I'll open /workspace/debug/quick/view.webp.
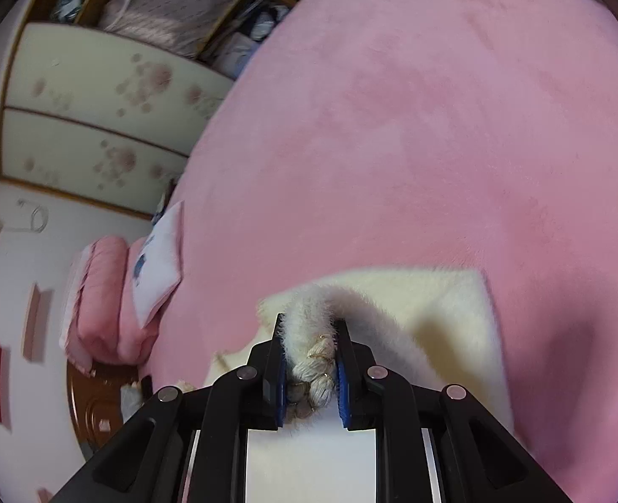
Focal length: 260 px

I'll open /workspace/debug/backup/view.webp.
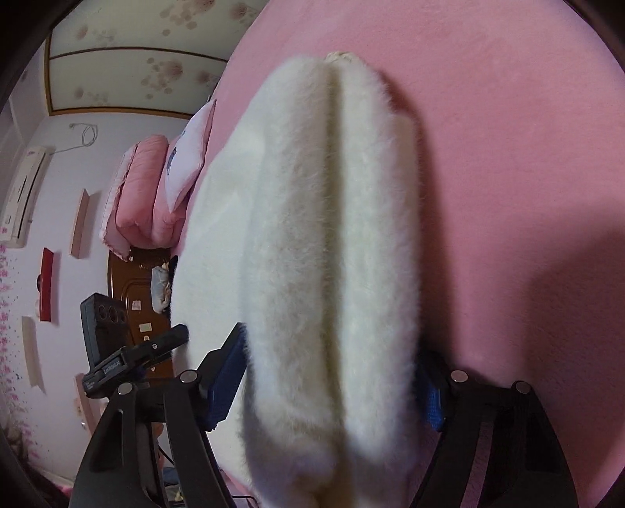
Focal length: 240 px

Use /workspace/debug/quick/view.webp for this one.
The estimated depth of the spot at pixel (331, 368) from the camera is 3 inches.
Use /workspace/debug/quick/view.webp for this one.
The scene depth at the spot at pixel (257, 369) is 3 inches.
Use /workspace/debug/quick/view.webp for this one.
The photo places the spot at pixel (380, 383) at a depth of 3 inches.
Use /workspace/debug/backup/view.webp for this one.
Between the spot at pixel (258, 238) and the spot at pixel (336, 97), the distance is 3 inches.
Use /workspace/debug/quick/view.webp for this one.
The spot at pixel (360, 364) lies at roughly 3 inches from the camera.
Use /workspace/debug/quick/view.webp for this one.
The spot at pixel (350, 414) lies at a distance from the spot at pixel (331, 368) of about 1 inch.
